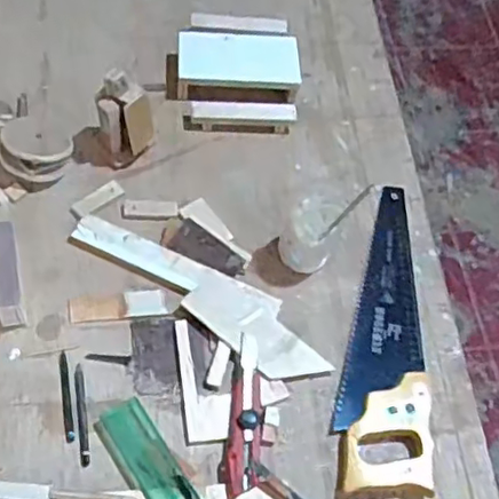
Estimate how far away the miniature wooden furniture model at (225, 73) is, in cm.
94.3
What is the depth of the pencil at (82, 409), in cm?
72.4
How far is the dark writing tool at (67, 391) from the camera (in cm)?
72.7
